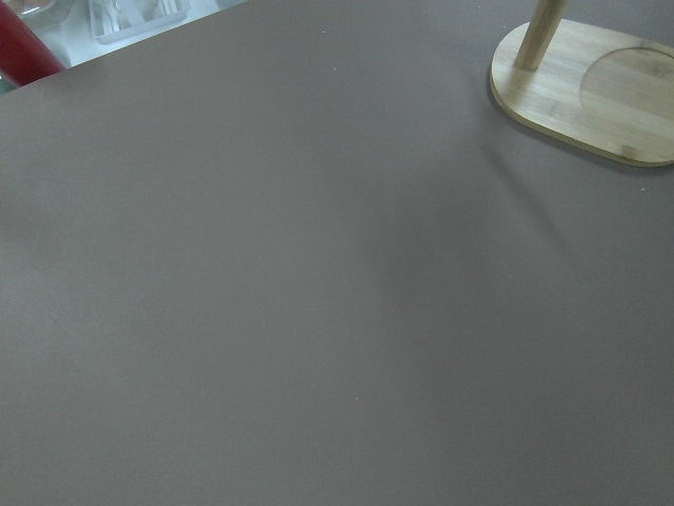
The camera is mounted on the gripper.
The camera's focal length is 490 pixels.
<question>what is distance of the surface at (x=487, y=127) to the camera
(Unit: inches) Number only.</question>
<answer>19.3</answer>
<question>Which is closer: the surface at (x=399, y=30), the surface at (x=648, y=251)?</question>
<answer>surface at (x=648, y=251)</answer>
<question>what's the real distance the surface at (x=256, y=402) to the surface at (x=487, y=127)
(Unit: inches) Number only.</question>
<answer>13.6</answer>
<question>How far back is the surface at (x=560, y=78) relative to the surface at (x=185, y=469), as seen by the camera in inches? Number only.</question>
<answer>2.8</answer>
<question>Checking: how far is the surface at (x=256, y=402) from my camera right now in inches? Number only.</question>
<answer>17.0</answer>
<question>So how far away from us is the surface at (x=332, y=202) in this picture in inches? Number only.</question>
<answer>18.9</answer>
